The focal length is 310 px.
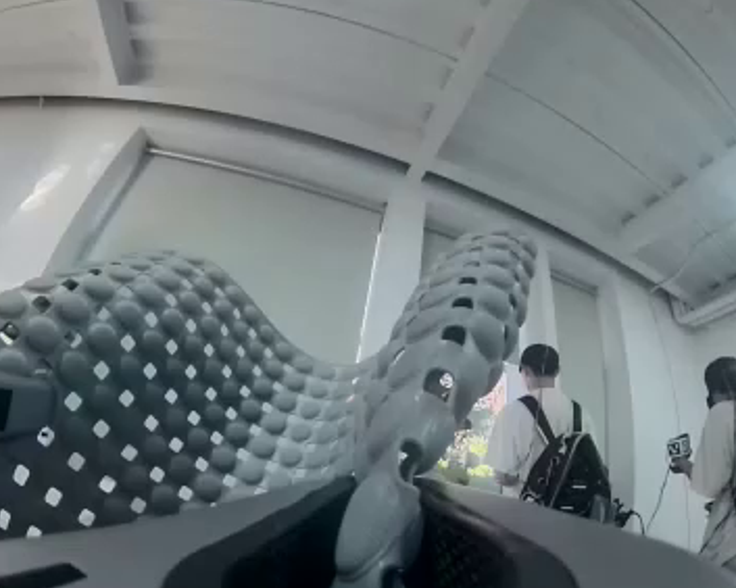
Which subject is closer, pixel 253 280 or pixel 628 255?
pixel 253 280

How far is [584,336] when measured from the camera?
193.3cm

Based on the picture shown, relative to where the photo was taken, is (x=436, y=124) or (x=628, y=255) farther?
(x=628, y=255)

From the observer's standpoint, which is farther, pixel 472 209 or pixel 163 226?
pixel 472 209

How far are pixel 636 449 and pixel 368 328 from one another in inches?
74.69

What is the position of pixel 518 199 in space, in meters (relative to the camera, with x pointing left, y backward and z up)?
(-0.910, -1.788, 0.596)

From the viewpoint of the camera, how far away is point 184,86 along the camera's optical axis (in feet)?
4.77

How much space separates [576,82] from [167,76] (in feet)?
7.13

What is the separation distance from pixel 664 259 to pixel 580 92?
1.63 meters

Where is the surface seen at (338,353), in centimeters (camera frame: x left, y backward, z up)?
(13.7, -143.8, -27.5)

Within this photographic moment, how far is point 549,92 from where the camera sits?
133.5 centimetres

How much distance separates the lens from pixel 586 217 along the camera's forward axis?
6.272 feet

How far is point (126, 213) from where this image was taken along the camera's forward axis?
140.3 cm

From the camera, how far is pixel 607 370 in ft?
6.03

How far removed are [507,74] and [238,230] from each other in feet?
5.07

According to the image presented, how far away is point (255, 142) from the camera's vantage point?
5.098 ft

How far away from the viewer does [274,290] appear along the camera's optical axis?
1.48 meters
